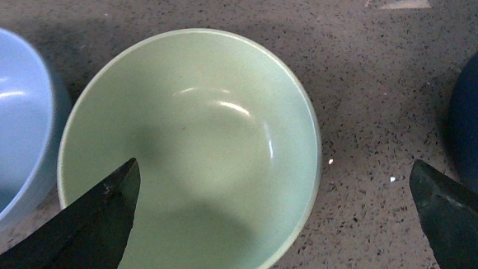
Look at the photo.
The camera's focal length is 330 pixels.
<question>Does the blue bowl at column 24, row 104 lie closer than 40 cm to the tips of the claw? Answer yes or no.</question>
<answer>Yes</answer>
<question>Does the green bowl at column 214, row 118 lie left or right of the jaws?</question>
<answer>Left</answer>
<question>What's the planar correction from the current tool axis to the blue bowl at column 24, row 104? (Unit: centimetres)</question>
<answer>Left 16 cm / down 5 cm</answer>
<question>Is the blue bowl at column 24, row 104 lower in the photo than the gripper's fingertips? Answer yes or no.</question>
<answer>No</answer>
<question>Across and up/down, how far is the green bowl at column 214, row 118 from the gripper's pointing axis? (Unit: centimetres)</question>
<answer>Left 3 cm / down 5 cm</answer>
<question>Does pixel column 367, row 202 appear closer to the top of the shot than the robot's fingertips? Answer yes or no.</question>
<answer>No</answer>
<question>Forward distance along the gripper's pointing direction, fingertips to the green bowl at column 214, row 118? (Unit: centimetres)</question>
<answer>~10 cm</answer>
